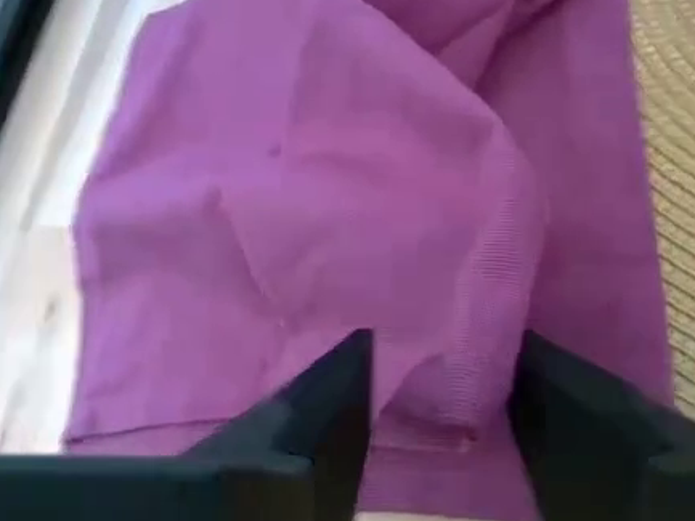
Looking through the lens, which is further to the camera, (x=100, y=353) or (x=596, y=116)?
(x=100, y=353)

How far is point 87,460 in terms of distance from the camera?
0.121ft

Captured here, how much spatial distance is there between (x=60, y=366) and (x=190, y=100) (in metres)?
0.138

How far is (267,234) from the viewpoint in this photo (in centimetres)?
18.6

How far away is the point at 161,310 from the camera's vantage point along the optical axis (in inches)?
8.94

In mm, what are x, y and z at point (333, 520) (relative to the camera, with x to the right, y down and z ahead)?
(-2, 34, 69)

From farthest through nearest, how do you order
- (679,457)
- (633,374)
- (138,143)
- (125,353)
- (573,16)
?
(138,143)
(125,353)
(573,16)
(633,374)
(679,457)

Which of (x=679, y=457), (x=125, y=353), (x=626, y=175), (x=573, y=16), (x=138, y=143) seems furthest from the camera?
(x=138, y=143)

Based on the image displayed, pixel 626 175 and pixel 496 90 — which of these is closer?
pixel 626 175

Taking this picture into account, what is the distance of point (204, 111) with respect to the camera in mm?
253

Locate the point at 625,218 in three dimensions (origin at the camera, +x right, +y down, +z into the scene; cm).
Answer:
(8.4, -1.3, 14.9)

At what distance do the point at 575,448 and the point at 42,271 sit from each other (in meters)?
0.282

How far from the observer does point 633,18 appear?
16.7 cm

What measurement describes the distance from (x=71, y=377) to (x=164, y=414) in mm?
62

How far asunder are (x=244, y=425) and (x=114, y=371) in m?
0.179

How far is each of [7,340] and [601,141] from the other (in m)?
0.286

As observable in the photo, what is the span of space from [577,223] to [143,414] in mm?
177

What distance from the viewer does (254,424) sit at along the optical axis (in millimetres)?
66

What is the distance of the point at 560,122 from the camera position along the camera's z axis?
0.170m

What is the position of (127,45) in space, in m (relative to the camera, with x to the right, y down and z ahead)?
(-0.130, -0.128, 0.321)

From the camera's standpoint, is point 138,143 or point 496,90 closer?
point 496,90

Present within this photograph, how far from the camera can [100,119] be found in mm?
306

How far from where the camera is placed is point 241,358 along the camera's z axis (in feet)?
0.653
